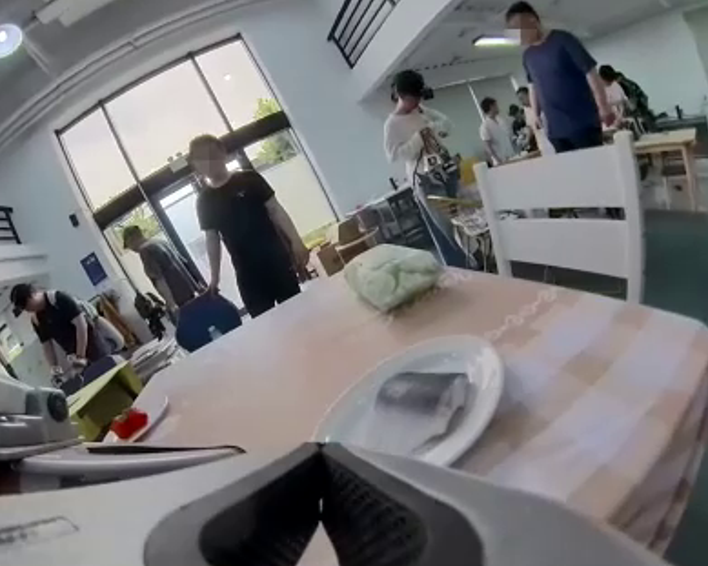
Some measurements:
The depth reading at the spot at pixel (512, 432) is 0.15 meters.
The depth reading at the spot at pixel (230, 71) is 3.51 meters.
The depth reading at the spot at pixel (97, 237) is 2.98 meters.
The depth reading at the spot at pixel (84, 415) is 0.85 meters.
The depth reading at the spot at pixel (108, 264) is 3.04 meters.
